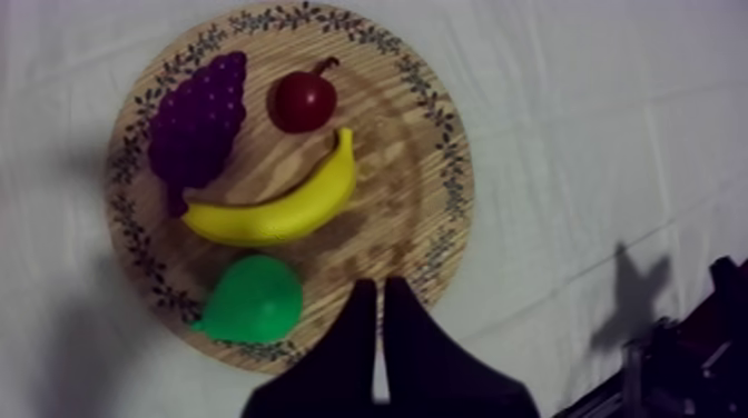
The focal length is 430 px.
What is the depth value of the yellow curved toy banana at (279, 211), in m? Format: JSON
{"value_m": 0.325}
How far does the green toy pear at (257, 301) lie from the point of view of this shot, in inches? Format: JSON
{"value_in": 11.6}
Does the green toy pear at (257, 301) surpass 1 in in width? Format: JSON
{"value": true}
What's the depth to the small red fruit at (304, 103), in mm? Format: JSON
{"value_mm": 321}
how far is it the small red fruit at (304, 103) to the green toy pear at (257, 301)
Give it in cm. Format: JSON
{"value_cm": 15.2}
